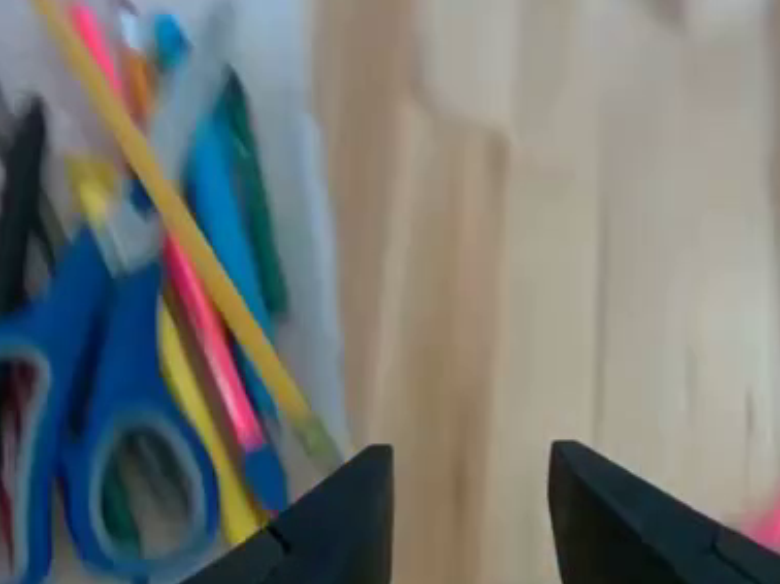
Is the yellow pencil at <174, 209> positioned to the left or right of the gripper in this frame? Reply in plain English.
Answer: With respect to the fingers, the yellow pencil at <174, 209> is located on the left.
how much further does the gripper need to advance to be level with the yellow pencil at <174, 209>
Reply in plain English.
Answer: Along the gripper's pointing direction, the yellow pencil at <174, 209> lies ahead of the fingertips by 3.8 inches.
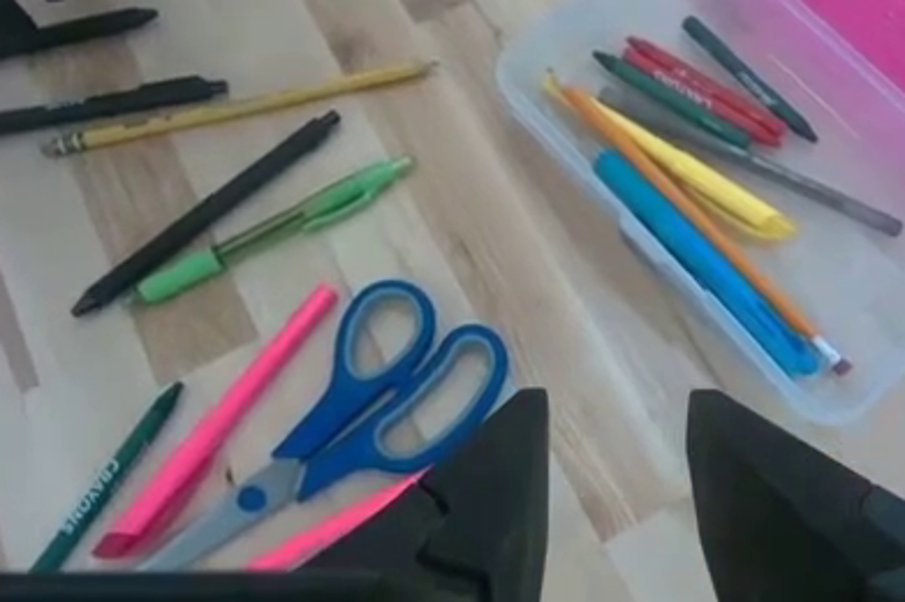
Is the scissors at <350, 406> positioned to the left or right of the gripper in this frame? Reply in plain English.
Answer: With respect to the fingers, the scissors at <350, 406> is located on the left.
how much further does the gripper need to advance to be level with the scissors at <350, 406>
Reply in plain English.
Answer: Along the gripper's pointing direction, the scissors at <350, 406> lies ahead of the fingertips by 7.0 inches.
